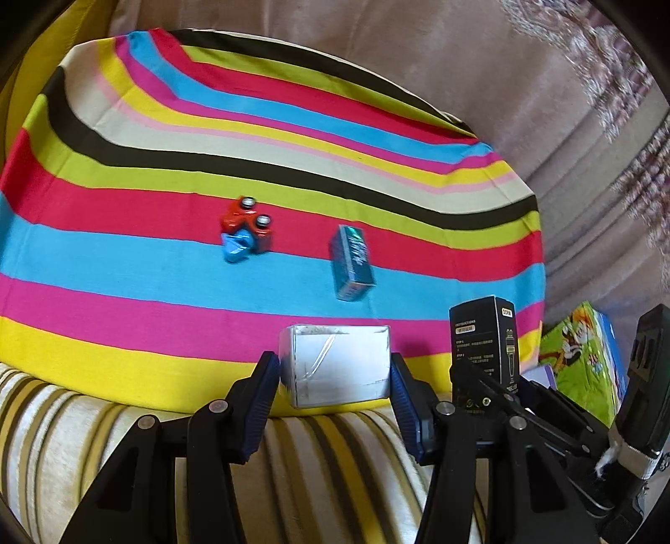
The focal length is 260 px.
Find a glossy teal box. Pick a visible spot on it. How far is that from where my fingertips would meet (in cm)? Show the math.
Where the fingertips would meet: pixel (330, 356), depth ≈ 13.1 cm
Glossy teal box: pixel (352, 264), depth ≈ 23.1 cm
Ahead = object depth - fingertip depth = 23.1 - 13.1 = 10.0 cm
Right of the fingertips ≈ 2.0 cm
Down from the fingertips ≈ -5.7 cm
Total distance = √(ahead² + right² + down²) = √(10.0² + 2.0² + (-5.7)²) = 11.7 cm
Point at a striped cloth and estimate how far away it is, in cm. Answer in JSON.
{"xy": [126, 260], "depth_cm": 17.4}
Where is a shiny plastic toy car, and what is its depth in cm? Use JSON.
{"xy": [246, 228], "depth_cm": 21.1}
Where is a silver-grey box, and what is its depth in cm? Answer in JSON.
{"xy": [335, 364], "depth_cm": 9.9}
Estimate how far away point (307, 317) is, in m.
0.222
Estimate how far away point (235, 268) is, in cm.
21.6
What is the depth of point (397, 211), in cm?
37.4
